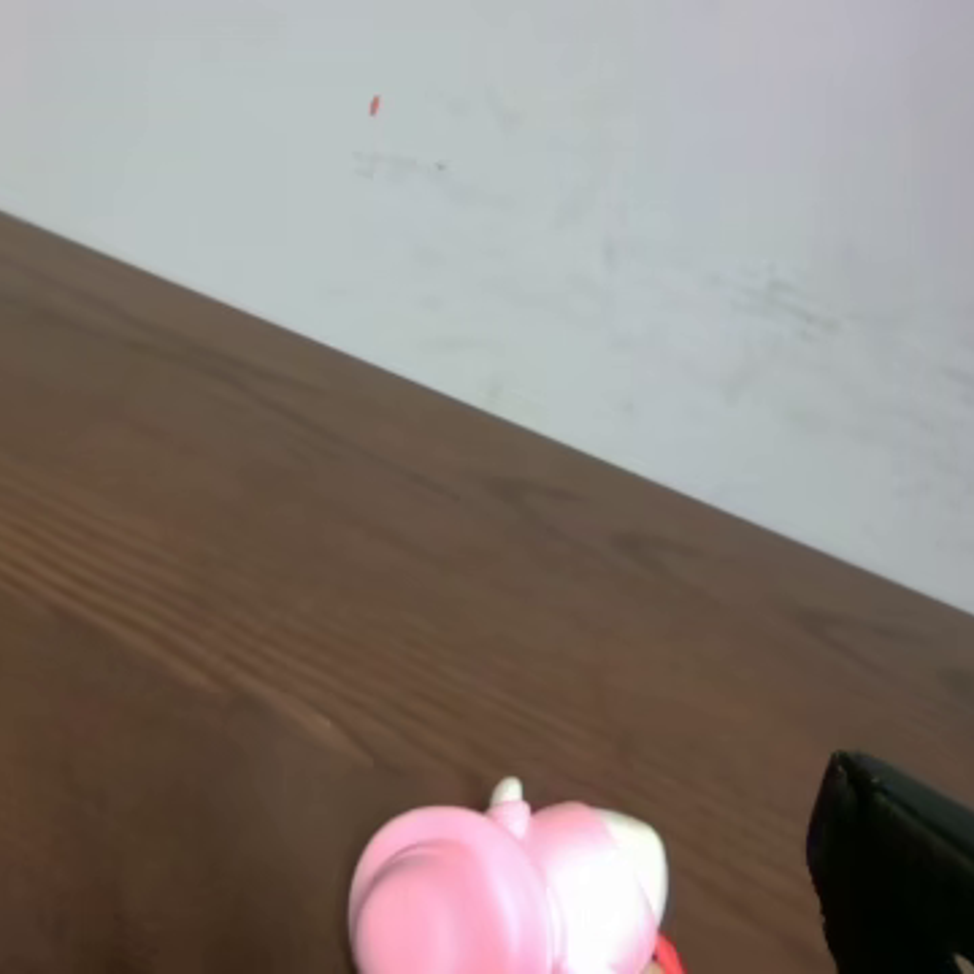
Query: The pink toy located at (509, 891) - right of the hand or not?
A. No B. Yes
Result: B. Yes
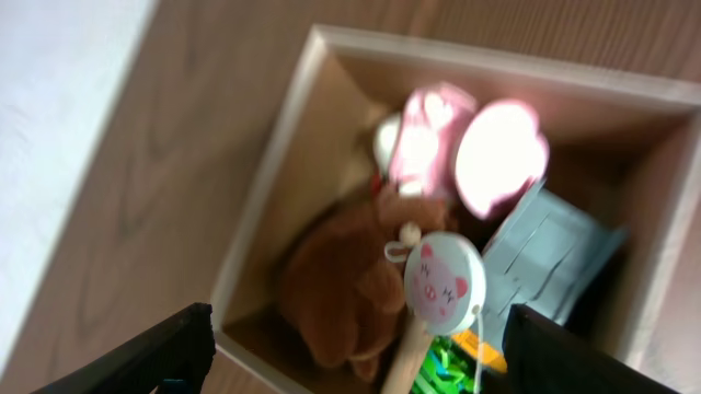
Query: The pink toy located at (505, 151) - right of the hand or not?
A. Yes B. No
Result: A. Yes
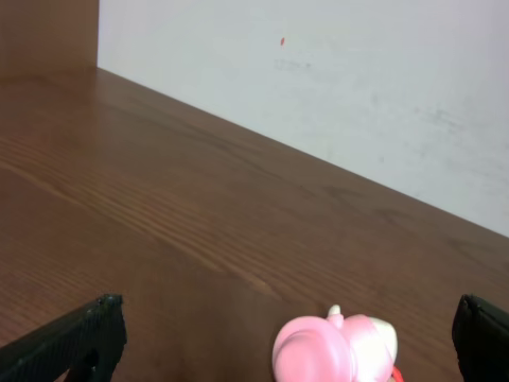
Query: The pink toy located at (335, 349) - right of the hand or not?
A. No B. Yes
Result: B. Yes
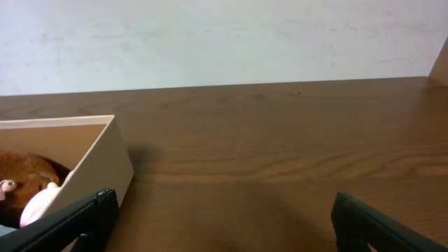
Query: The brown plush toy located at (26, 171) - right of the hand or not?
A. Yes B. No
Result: B. No
